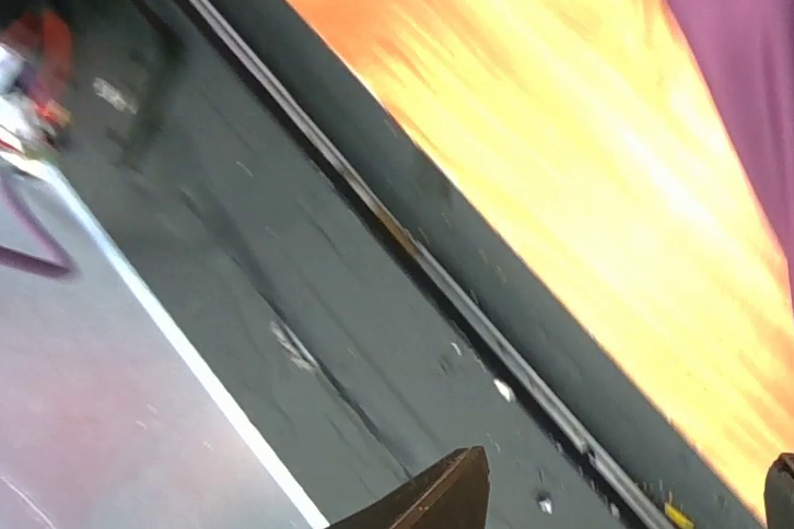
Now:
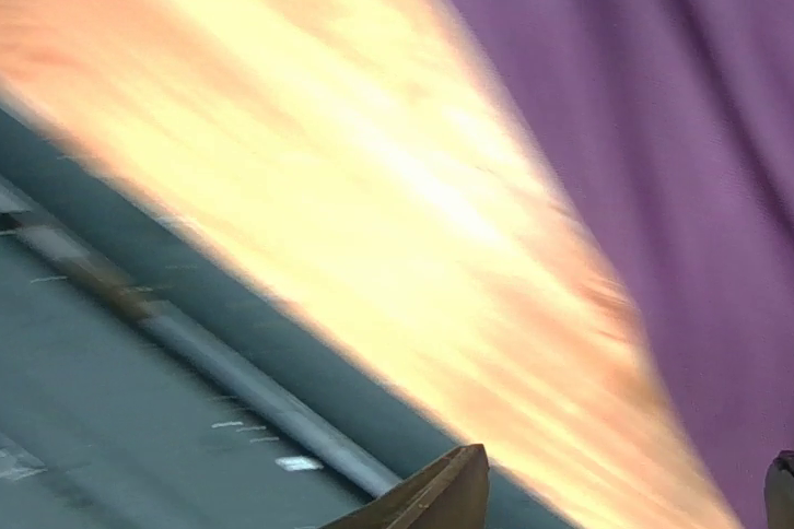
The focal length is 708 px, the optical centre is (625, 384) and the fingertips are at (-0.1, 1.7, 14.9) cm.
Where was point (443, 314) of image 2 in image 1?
[643, 276]
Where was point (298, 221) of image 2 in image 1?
[536, 184]
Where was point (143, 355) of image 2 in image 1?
[404, 284]
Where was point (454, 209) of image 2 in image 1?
[668, 186]
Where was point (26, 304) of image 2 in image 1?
[333, 235]
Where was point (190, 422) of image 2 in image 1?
[429, 343]
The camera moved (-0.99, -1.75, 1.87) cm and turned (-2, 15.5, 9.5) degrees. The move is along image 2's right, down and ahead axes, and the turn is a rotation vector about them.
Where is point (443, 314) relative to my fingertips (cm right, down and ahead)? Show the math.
In image 1: (643, 276)
Lens distortion: small
With the camera's turn undone = (643, 276) rotated by (2, -15.5, -9.5) degrees = (427, 261)
Disparity in y = 261 - 314 = -53 px
Pixels from centre = 261 - 384 = -123 px
Depth = (focal length * move down - pixels from centre * move ahead) / disparity = (708 * (-1.75) - (-123) * 1.87) / (-53) = (-1239 - (-230.01)) / (-53) = -1008.99 / (-53) = 19.0 cm
Right of the camera = (x - centre x) * depth / focal length = (443 - 625) * 19.0 / 708 = -4.9 cm
Down from the camera = (y - centre y) * depth / focal length = (314 - 384) * 19.0 / 708 = -1.9 cm
From the fingertips = (right, down, depth) - fingertips = (-4.9, -1.9, 19.0) - (-0.1, 1.7, 14.9) = (-4.8, -3.6, 4.1) cm
If I closed now, would that point be between the fingertips? no
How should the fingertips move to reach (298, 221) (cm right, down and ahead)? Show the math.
In image 1: (536, 184)
Lens distortion: small
With the camera's turn undone = (536, 184) rotated by (2, -15.5, -9.5) degrees = (290, 175)
Disparity in y = 175 - 221 = -46 px
Pixels from centre = 175 - 384 = -209 px
Depth = (focal length * move down - pixels from centre * move ahead) / disparity = (708 * (-1.75) - (-209) * 1.87) / (-46) = (-1239 - (-390.83)) / (-46) = -848.17 / (-46) = 18.4 cm
Right of the camera = (x - centre x) * depth / focal length = (298 - 625) * 18.4 / 708 = -8.5 cm
Down from the camera = (y - centre y) * depth / focal length = (221 - 384) * 18.4 / 708 = -4.2 cm
From the fingertips = (right, down, depth) - fingertips = (-8.5, -4.2, 18.4) - (-0.1, 1.7, 14.9) = (-8.4, -5.9, 3.5) cm
If I closed now, would that point be between the fingertips? no
